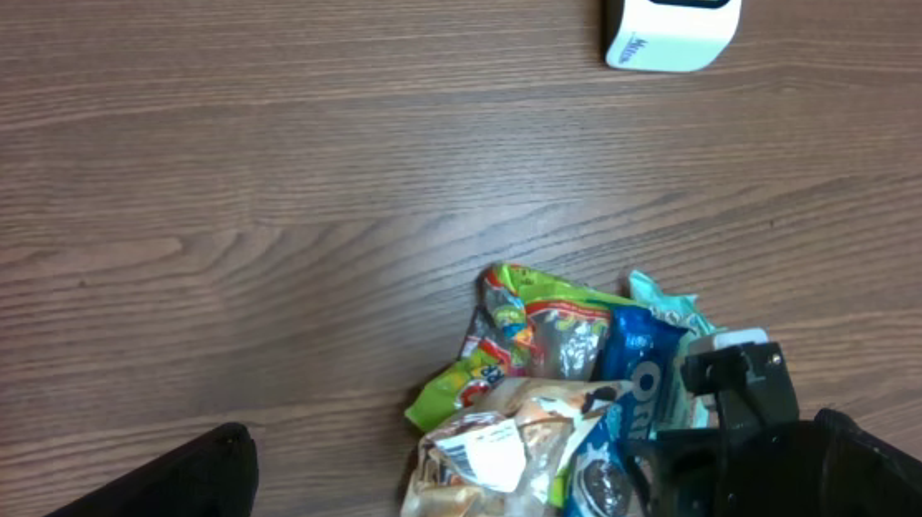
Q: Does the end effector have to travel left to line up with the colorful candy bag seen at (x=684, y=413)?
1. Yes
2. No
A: 2. No
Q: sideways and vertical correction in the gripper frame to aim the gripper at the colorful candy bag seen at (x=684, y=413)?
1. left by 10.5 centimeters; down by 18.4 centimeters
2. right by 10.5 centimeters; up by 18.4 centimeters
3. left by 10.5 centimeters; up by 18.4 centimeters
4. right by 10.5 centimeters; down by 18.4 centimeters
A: 4. right by 10.5 centimeters; down by 18.4 centimeters
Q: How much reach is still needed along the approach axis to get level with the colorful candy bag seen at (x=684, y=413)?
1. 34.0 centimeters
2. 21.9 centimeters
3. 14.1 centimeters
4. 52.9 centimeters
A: 2. 21.9 centimeters
